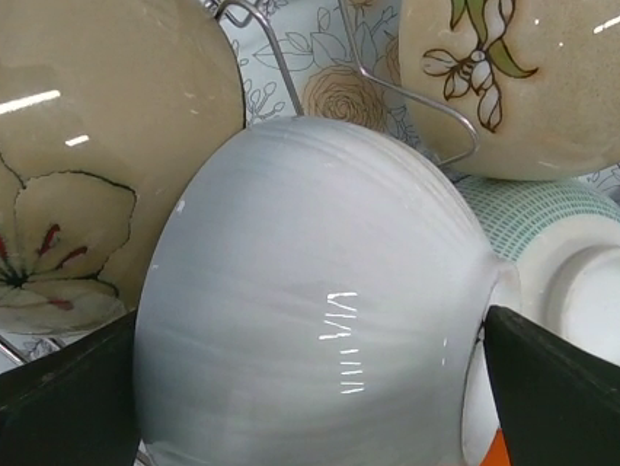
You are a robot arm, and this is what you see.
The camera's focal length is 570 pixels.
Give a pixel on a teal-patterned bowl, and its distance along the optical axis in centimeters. (547,220), 20 centimeters
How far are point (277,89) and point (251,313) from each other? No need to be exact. 16 centimeters
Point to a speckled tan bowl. (547,40)
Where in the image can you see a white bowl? (313,389)
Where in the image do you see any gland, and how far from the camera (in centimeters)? No gland in view
